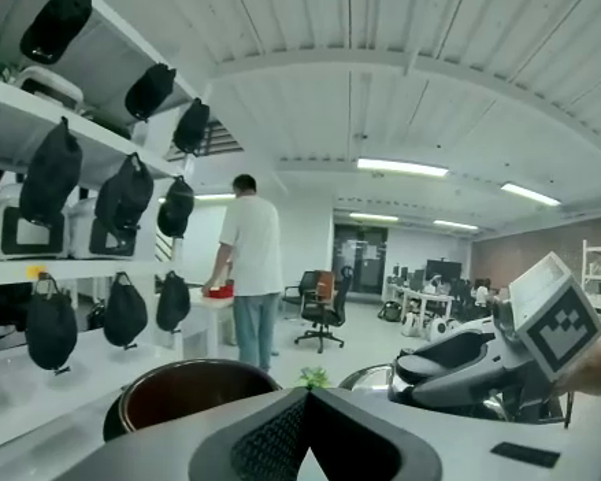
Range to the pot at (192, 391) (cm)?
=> I'd say 27.4 cm.
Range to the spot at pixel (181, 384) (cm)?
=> I'd say 26.8 cm.
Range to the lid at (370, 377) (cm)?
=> I'd say 23.1 cm.
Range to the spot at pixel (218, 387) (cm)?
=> I'd say 29.6 cm.
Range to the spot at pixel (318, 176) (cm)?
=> I'd say 388.8 cm.
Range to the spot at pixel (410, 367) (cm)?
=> I'd say 18.5 cm.
